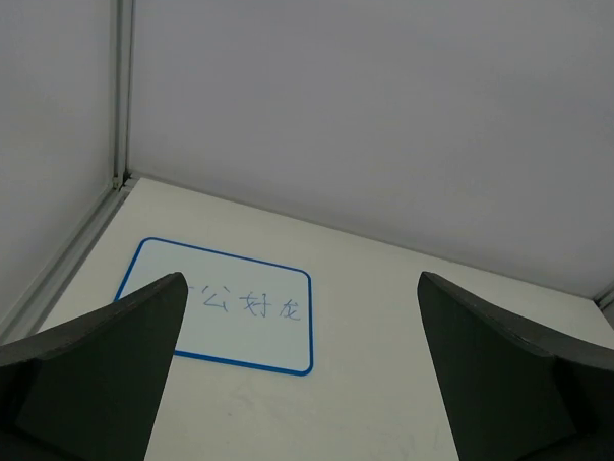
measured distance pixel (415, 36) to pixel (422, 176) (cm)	26.3
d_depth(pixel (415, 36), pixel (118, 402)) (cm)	54.5
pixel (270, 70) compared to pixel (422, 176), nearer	pixel (270, 70)
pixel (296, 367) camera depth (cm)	57.3
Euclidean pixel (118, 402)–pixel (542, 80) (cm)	78.9
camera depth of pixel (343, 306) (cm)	69.2
